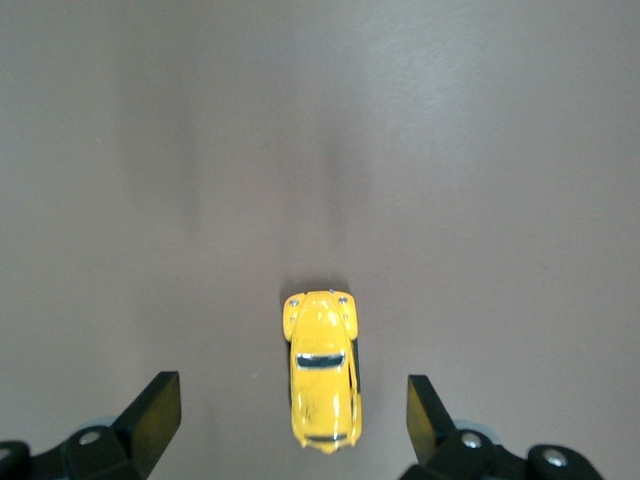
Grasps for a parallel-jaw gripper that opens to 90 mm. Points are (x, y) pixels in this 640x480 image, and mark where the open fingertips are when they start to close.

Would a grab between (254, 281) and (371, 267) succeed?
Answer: No

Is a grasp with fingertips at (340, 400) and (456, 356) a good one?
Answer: No

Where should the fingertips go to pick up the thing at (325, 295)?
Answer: [[278, 365], [372, 361]]

